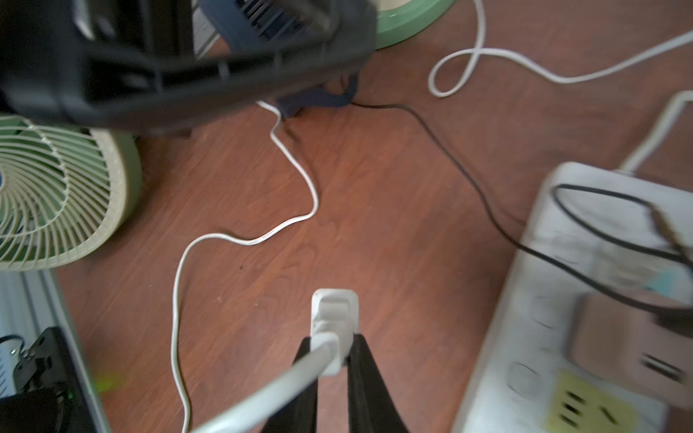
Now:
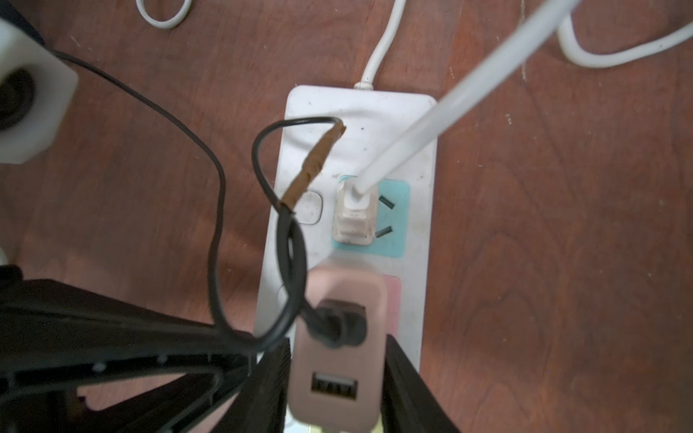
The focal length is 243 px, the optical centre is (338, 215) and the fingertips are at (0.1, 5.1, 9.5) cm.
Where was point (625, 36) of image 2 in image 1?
out of view
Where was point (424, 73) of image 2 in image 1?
[679, 173]
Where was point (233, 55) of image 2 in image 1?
[489, 123]
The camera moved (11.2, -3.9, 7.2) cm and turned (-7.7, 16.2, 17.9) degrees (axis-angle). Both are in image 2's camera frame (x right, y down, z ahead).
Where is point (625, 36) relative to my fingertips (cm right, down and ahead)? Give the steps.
Same point in image 1: out of view, so can't triangulate
Depth ≈ 14.4 cm
Right of the camera ≈ 17.0 cm
Down from the camera ≈ -9.9 cm
From the fingertips = (right, down, depth) - fingertips = (17.0, -9.9, 14.4) - (0.1, 5.1, 9.5) = (16.9, -15.0, 4.9) cm
Is that point where the fingertips would close? no
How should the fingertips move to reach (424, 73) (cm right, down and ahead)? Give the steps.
Same point in image 1: (679, 173)
Lens distortion: small
Corrected for the turn = (679, 173) rotated by (7.7, -16.2, -17.9) degrees = (516, 82)
Disparity in x = 516 - 424 = 92 px
Pixels from centre = 516 - 338 = 178 px
Depth = (focal length · move right - pixels from centre · move ahead) / disparity = (243 · 11.2 - 178 · 7.2) / 92 = (2721.6 - 1281.6) / 92 = 1440 / 92 = 15.7 cm
Right of the camera ≈ 5.5 cm
Down from the camera ≈ -8.5 cm
From the fingertips = (right, down, depth) - fingertips = (5.5, -8.5, 15.7) - (0.1, 5.1, 9.5) = (5.4, -13.6, 6.2) cm
Is that point where the fingertips would close? no
